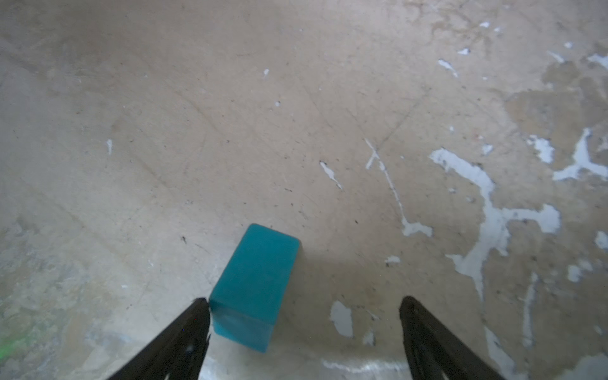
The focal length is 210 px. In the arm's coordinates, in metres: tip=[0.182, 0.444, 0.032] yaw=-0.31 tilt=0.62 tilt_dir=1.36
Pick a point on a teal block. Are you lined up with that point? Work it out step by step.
Teal block: pixel (253, 283)
Where the gripper would land if it went straight down: (304, 295)
Offset right in the image ≈ -0.020 m
Offset up in the image ≈ 0.011 m
Image right, in the arm's axes = (cos(yaw), sin(yaw)) = (cos(-0.31), sin(-0.31)) = (0.952, -0.305)
Image up, in the arm's axes = (-sin(yaw), cos(yaw)) = (0.305, 0.952)
Move = offset right × image right + offset up × image up = -0.020 × (0.952, -0.305) + 0.011 × (0.305, 0.952) = (-0.016, 0.017) m
Target = tip + move = (0.182, 0.444) + (-0.016, 0.017) = (0.166, 0.461) m
Length of the move = √((-0.016)² + 0.017²) = 0.023 m
Lined up (within 0.02 m)? 0.023 ≥ 0.02, so no
